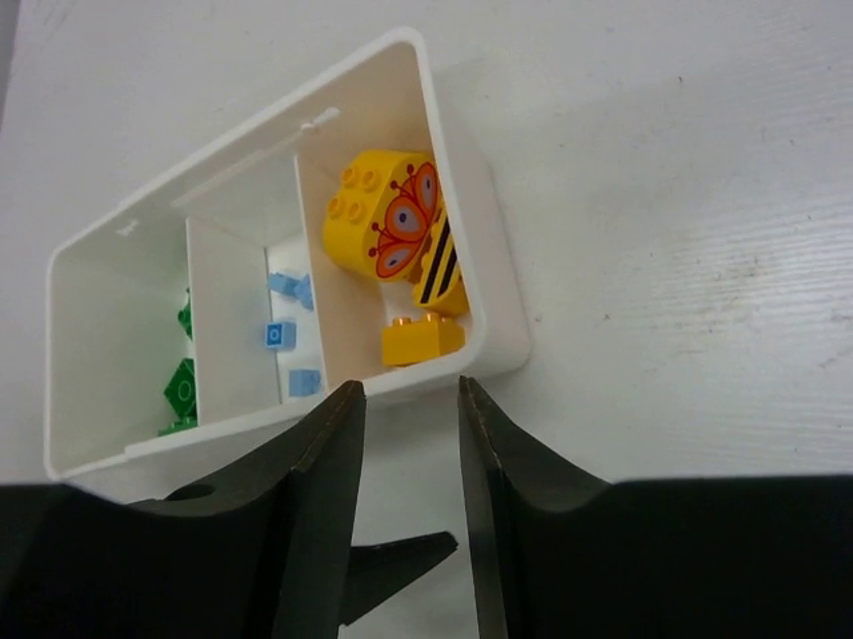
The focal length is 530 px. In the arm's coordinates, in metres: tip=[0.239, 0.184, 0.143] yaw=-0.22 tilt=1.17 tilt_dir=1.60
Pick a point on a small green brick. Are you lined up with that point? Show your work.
Small green brick: pixel (179, 392)
Where the gripper would land, going straight down: (548, 412)
Gap right in the picture ≈ -0.246 m
Gap up in the picture ≈ 0.022 m
Picture right, in the arm's axes = (cos(yaw), sin(yaw)) = (cos(-0.22), sin(-0.22)) = (0.976, -0.218)
Picture up, in the arm's axes = (-sin(yaw), cos(yaw)) = (0.218, 0.976)
Move = gap right × picture right + gap up × picture up = -0.246 × (0.976, -0.218) + 0.022 × (0.218, 0.976) = (-0.235, 0.075) m
Target = tip + move = (0.239, 0.184) + (-0.235, 0.075) = (0.004, 0.259) m
Length of the move = √((-0.235)² + 0.075²) = 0.247 m
Lined up (within 0.02 m)? 0.247 ≥ 0.02, so no
